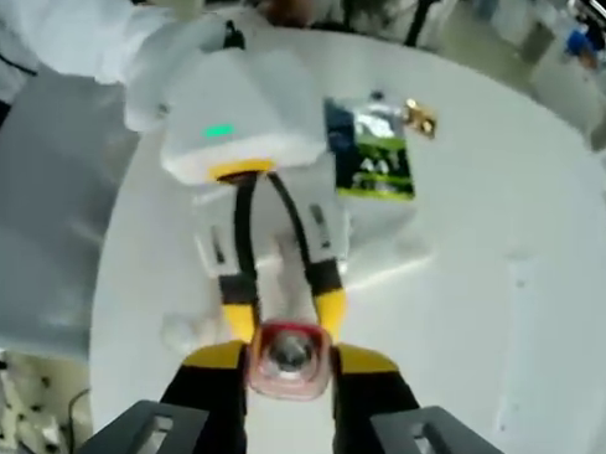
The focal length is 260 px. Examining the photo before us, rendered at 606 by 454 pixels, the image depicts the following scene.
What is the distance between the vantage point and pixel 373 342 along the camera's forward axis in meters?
0.27

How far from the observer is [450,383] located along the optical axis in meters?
0.25

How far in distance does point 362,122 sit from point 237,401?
36.9 centimetres

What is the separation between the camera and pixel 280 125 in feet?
0.27

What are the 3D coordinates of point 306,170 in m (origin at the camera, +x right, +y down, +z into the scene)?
(0.002, -0.032, 0.146)

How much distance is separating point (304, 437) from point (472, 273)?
0.29 m

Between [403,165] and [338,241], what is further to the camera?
[403,165]

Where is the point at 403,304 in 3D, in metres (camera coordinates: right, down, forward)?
(0.117, 0.090, 0.281)

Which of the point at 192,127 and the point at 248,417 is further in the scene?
the point at 248,417

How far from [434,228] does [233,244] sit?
263 mm

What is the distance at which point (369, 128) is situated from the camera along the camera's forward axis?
1.150 feet

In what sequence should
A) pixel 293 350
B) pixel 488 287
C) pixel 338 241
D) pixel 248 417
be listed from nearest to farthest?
pixel 293 350 → pixel 338 241 → pixel 248 417 → pixel 488 287

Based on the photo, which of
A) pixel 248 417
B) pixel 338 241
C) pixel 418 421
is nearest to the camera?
pixel 418 421

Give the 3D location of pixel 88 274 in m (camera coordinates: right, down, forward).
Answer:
(-0.291, 0.067, 0.267)

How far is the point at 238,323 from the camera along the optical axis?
16.6 centimetres

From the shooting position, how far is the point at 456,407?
0.785 feet

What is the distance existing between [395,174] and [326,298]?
228 mm

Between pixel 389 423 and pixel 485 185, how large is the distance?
41.1cm

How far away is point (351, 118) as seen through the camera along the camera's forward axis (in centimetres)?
35.5

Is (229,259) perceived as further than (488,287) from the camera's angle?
No

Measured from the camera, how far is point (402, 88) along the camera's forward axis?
392 mm

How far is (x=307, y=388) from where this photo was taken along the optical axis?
100mm

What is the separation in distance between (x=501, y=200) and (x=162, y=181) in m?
0.51
